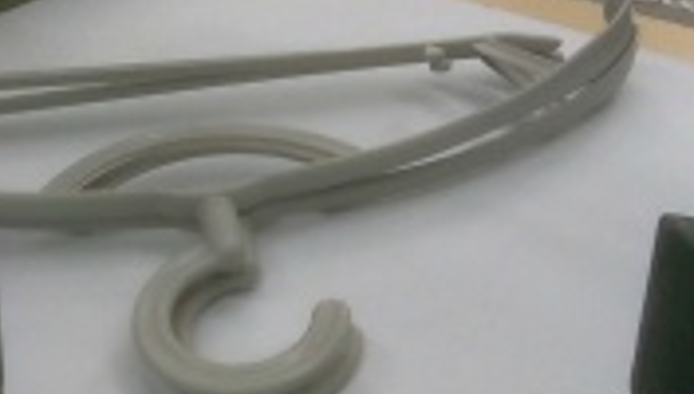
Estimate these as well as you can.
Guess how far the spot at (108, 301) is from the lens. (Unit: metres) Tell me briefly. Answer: The spot at (108, 301) lies at roughly 0.279m from the camera.
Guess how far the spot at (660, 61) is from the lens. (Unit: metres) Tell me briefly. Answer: The spot at (660, 61) lies at roughly 0.445m from the camera.
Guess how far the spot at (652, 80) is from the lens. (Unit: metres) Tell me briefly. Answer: The spot at (652, 80) lies at roughly 0.426m from the camera.
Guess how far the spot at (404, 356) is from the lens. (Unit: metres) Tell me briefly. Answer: The spot at (404, 356) lies at roughly 0.267m from the camera.
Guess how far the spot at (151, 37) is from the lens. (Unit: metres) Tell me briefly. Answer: The spot at (151, 37) lies at roughly 0.442m from the camera.
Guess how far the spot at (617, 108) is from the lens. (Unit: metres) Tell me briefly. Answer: The spot at (617, 108) lies at roughly 0.403m from the camera.
